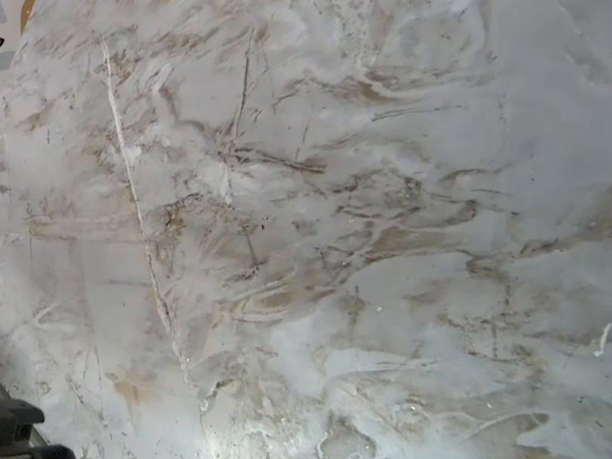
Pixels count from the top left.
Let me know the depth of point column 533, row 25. About 37.1 cm
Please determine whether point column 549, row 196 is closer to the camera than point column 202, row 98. Yes
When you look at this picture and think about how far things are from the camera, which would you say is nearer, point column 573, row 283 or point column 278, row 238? Point column 573, row 283
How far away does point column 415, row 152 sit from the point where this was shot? About 38.1 cm
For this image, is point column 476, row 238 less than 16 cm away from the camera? No
